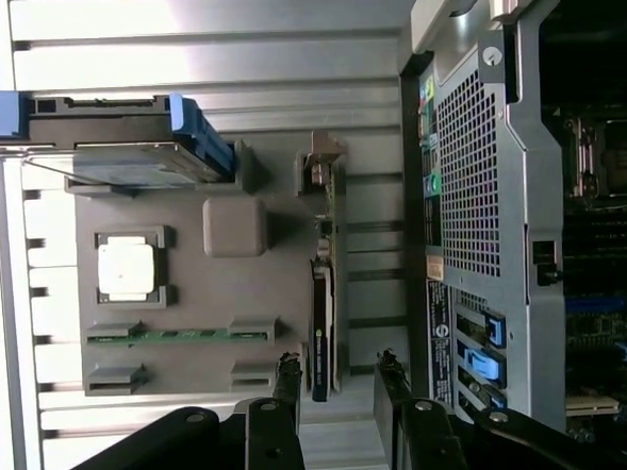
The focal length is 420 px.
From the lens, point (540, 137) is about 18 centimetres away.
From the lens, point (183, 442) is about 9 centimetres away.
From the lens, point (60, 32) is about 35 centimetres away.
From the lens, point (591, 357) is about 33 centimetres away.
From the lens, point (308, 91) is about 35 centimetres away.
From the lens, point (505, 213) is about 20 centimetres away.
